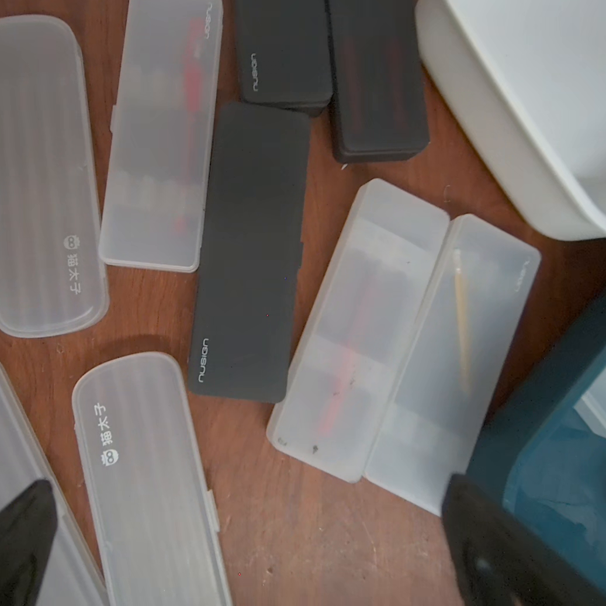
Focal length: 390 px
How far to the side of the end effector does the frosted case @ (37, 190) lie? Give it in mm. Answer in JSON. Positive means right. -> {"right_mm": -152}
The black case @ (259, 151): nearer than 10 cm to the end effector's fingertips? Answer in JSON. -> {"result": false}
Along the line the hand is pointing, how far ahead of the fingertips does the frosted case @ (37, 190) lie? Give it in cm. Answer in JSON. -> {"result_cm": 20.6}
